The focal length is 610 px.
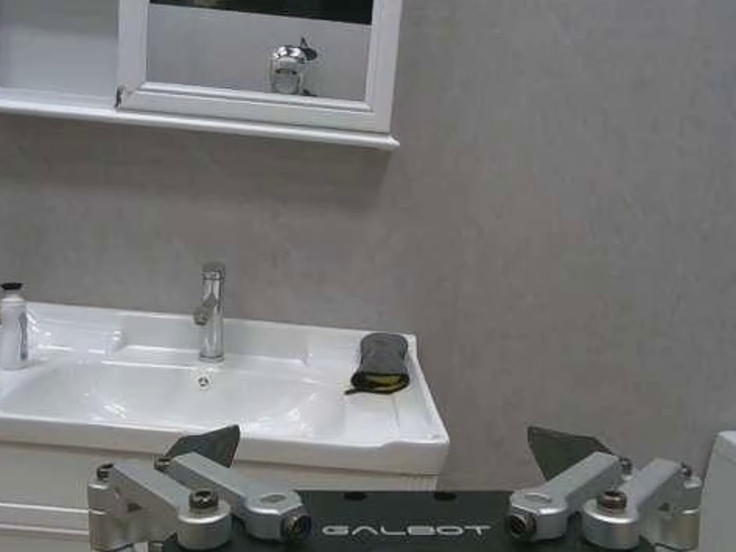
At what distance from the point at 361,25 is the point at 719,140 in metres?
0.722

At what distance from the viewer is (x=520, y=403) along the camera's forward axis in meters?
1.263

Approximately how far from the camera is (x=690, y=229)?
3.966 feet

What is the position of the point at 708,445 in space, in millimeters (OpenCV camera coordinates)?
(728, 363, 1283)

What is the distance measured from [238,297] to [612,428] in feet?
2.713

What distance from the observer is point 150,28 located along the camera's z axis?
3.401 feet

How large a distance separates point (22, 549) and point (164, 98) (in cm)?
72.4

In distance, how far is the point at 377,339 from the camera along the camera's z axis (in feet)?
3.806

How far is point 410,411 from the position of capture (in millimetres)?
946

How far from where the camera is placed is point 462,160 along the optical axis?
1176 mm

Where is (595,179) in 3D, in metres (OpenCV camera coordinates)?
(0.442, -0.187, 1.188)

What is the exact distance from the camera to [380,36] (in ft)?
3.372

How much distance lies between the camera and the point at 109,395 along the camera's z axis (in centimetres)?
108.3

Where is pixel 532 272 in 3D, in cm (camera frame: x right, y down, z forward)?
(33.0, -0.5, 121.7)

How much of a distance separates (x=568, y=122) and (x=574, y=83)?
7.2cm

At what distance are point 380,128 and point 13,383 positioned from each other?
0.733 m

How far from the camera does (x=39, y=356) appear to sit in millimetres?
1065

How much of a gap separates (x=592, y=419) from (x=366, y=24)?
90.3 cm
